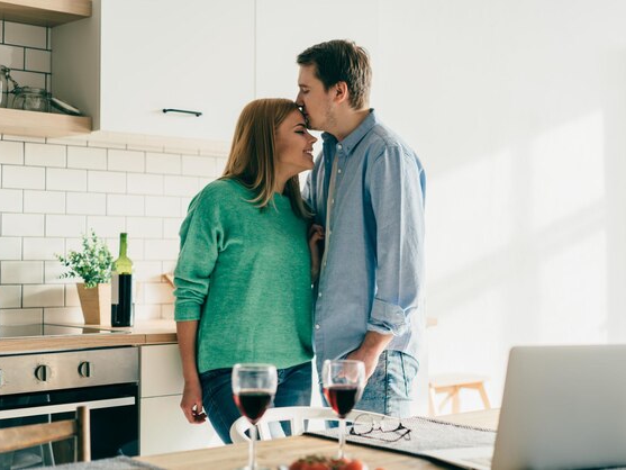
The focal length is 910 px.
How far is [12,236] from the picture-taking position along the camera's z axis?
10.9ft

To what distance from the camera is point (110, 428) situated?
280 cm

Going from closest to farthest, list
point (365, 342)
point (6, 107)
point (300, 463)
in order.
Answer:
point (300, 463), point (365, 342), point (6, 107)

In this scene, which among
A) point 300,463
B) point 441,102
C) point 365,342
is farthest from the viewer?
point 441,102

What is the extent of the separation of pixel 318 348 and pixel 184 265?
43cm

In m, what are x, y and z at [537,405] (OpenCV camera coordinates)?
(0.35, 0.26, 1.41)

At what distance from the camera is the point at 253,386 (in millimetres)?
1380

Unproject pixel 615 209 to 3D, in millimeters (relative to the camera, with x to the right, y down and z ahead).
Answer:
(1794, -150, 5394)

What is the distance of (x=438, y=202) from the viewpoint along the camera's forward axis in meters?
4.78

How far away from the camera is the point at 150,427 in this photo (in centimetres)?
288

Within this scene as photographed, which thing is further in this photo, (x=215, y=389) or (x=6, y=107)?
(x=6, y=107)

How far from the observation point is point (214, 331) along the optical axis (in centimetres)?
250

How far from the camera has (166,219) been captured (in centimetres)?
366

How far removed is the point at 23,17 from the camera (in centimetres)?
328

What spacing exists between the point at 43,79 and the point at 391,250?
170 cm

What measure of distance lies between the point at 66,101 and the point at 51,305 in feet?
2.45

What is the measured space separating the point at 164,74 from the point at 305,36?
0.61 metres

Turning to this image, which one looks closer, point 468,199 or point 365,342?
point 365,342

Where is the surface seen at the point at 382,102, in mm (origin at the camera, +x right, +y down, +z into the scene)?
(353, -669, 4614)

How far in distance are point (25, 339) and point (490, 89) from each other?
10.2 feet

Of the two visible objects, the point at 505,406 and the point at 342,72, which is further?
the point at 342,72

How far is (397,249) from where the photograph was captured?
2420 millimetres

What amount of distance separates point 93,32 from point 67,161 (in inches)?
20.9
